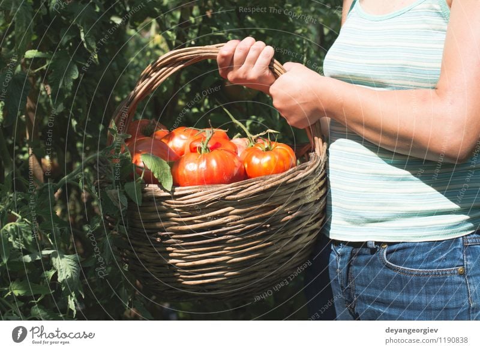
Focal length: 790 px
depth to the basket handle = 1.3m
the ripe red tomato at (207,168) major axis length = 0.1m
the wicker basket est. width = 0.3m
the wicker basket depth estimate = 1.2m
